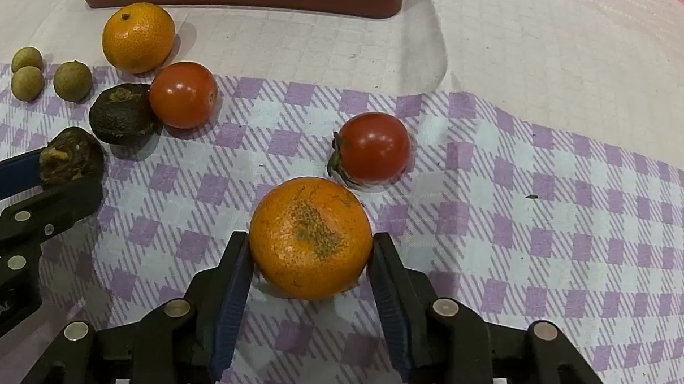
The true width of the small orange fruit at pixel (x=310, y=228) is 4.0 centimeters.
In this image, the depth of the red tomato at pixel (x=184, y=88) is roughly 14.0 centimeters.
